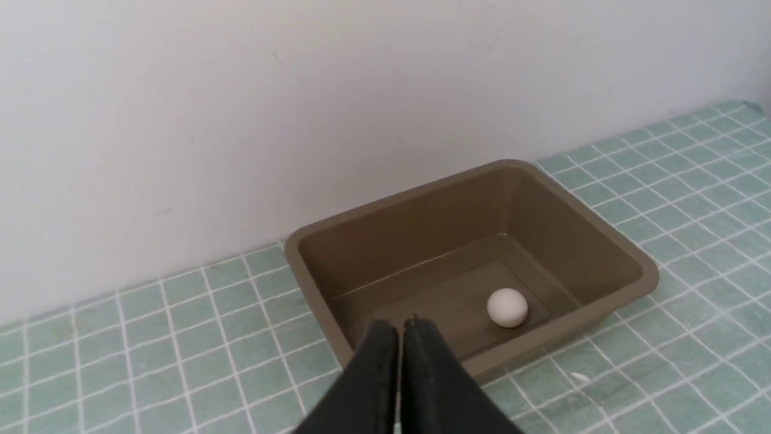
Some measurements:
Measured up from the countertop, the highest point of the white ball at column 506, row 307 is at 3.5 centimetres.
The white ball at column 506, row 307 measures 4.0 centimetres across.
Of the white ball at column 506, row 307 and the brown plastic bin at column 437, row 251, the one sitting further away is the brown plastic bin.
